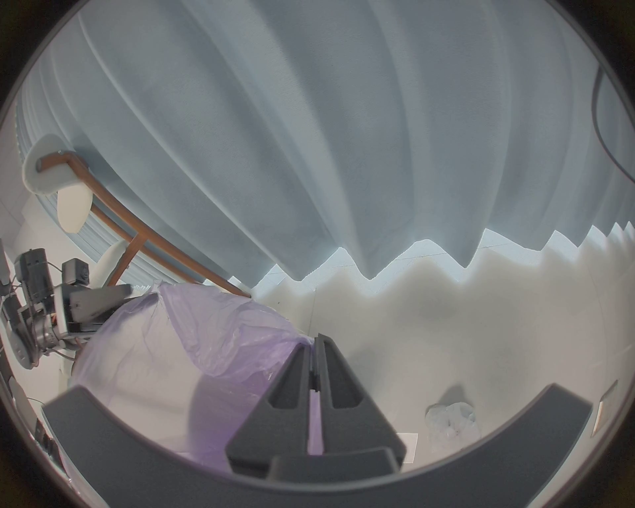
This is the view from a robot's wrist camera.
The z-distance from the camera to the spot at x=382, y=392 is 11.1 inches.
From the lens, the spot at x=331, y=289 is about 21.1 inches away.
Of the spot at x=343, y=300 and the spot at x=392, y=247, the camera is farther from the spot at x=343, y=300.
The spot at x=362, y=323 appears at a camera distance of 16.3 inches.
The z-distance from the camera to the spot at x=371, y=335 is 15.0 inches.
